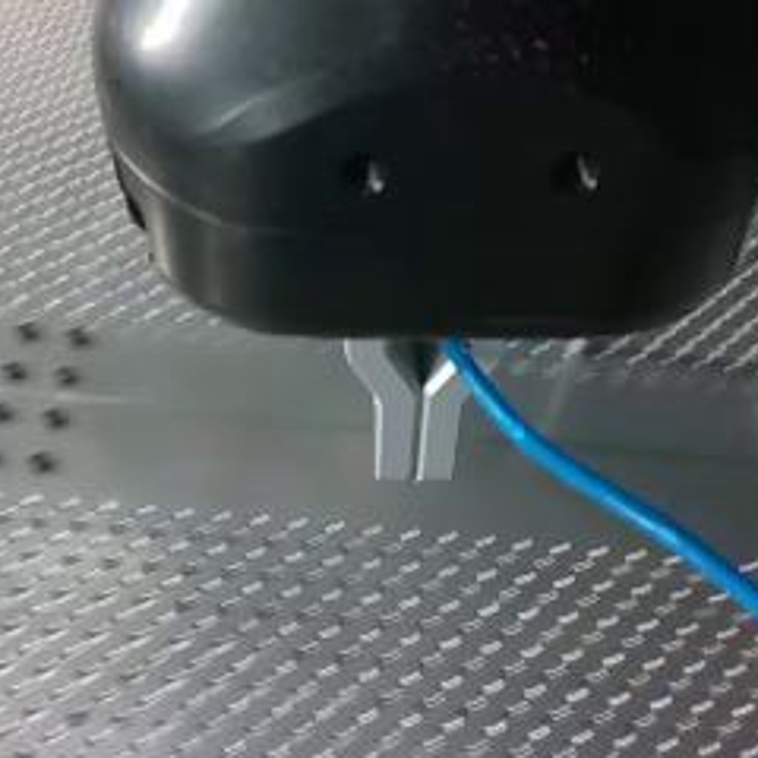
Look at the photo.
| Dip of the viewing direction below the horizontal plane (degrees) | 51 |
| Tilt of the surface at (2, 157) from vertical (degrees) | 90 |
